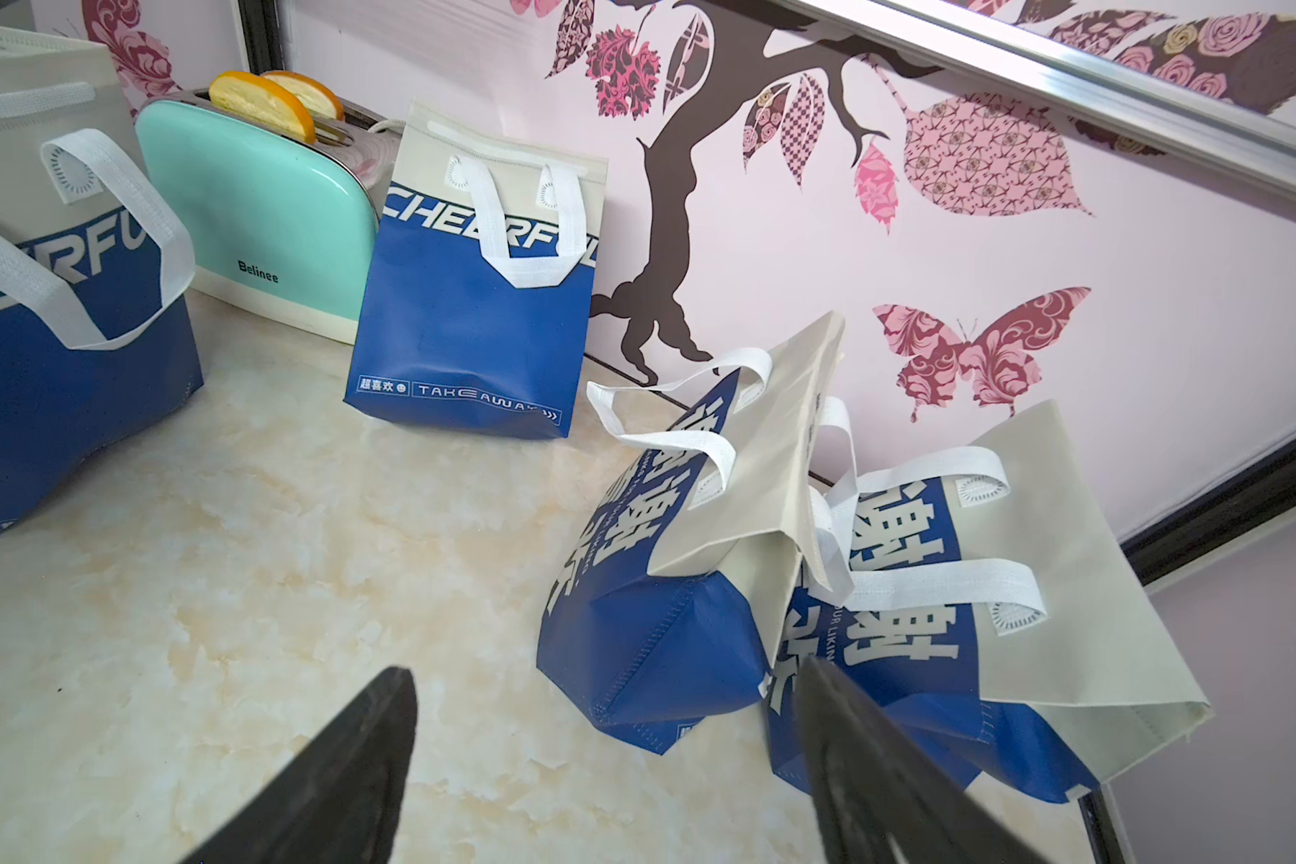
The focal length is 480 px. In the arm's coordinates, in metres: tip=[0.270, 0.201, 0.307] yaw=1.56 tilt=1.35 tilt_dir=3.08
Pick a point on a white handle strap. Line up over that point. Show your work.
White handle strap: pixel (749, 358)
Spot straight below the gripper: below the picture
Gap right in the picture ≈ 0.106 m
Gap up in the picture ≈ 0.225 m
Picture right, in the arm's axes = (cos(yaw), sin(yaw)) = (cos(1.56), sin(1.56)) = (0.011, 1.000)
Picture up, in the arm's axes = (-sin(yaw), cos(yaw)) = (-1.000, 0.011)
Move = gap right × picture right + gap up × picture up = 0.106 × (0.011, 1.000) + 0.225 × (-1.000, 0.011) = (-0.224, 0.108) m
Target = tip + move = (0.270, 0.201) + (-0.224, 0.108) = (0.046, 0.309) m
Distance to move = √((-0.224)² + 0.108²) = 0.249 m
Lined up before the move (within 0.02 m)? 0.249 ≥ 0.02, so no
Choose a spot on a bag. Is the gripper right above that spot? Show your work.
Bag: pixel (475, 316)
Spot straight below the gripper: below the picture
Gap right in the picture ≈ -0.089 m
Gap up in the picture ≈ 0.338 m
Picture right, in the arm's axes = (cos(yaw), sin(yaw)) = (cos(1.56), sin(1.56)) = (0.011, 1.000)
Picture up, in the arm's axes = (-sin(yaw), cos(yaw)) = (-1.000, 0.011)
Move = gap right × picture right + gap up × picture up = -0.089 × (0.011, 1.000) + 0.338 × (-1.000, 0.011) = (-0.339, -0.085) m
Target = tip + move = (0.270, 0.201) + (-0.339, -0.085) = (-0.069, 0.116) m
Distance to move = √((-0.339)² + (-0.085)²) = 0.349 m
Lined up (within 0.02 m)? 0.349 ≥ 0.02, so no
